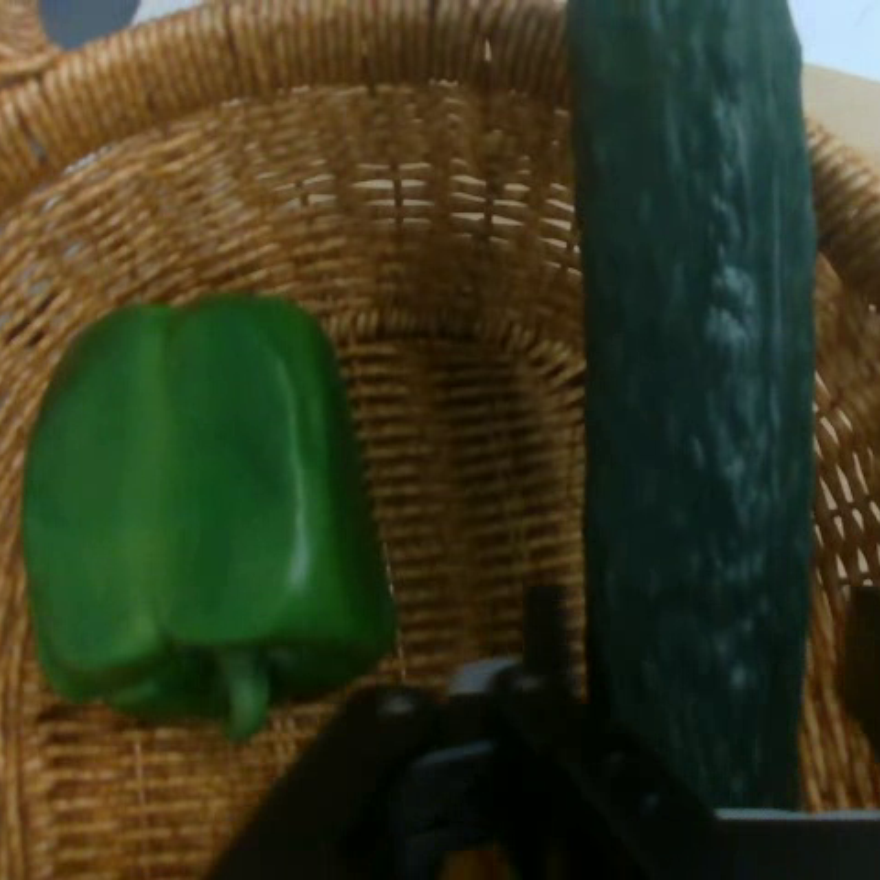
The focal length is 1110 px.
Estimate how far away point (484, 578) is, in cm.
26.1
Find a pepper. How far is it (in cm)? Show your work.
Position in the image: (193, 505)
Edges: (144, 304), (239, 737)
Size in pixels = sqrt((239 - 144)^2 + (737 - 304)^2) = 443 px
True size: about 9.1 cm
Depth = focal length * true size / size in pixels = 1110 * 9.1 / 443 = 22.8 cm
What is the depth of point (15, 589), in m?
0.26
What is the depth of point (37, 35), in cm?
22.5
